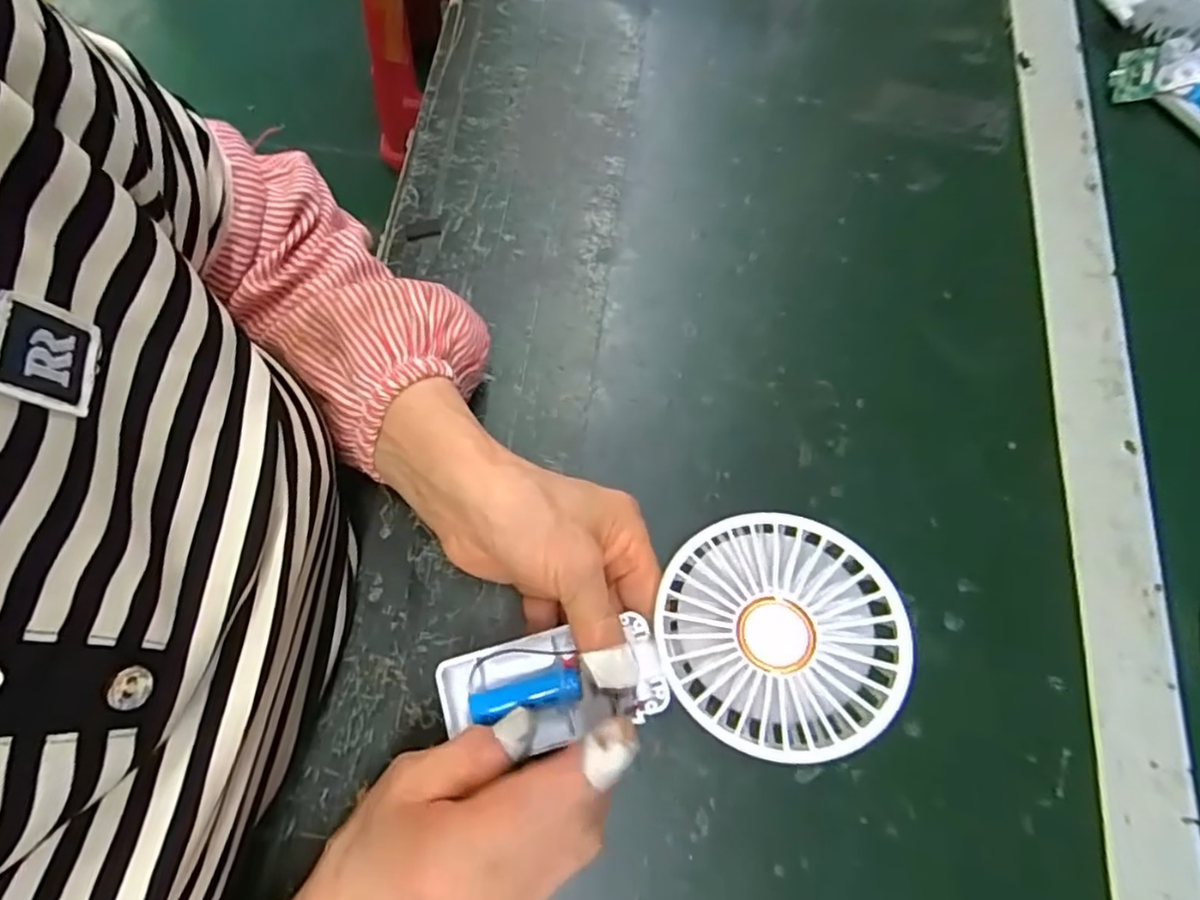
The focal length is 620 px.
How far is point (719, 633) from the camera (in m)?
0.235
